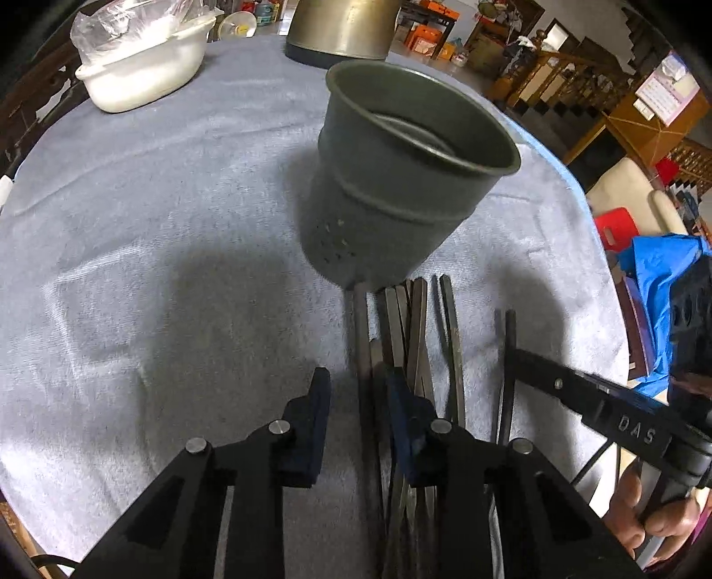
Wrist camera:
Q: How far away from the viewer does the spot at pixel (196,306) sit?
A: 11 centimetres
Q: In this picture, how far from the camera is the spot at pixel (392,145)?
A: 7 centimetres
Q: In this picture, how far from the camera is the spot at pixel (384,143)?
A: 7 centimetres
Q: Give me the range from the camera to the spot at pixel (548,295).
A: 18 centimetres
Q: Estimate the true distance between the spot at pixel (196,306) and the spot at pixel (580,225).
A: 38 centimetres
Q: In three-dimensional space, how far apart are the spot at pixel (548,295) and the spot at pixel (392,145)?
A: 18 centimetres
Q: What's the spatial distance between the spot at pixel (358,489) and the spot at pixel (384,143)?
A: 13 centimetres
Q: Of the spot at pixel (580,225) and the spot at pixel (183,258), is the latter farther from the camera?
A: no
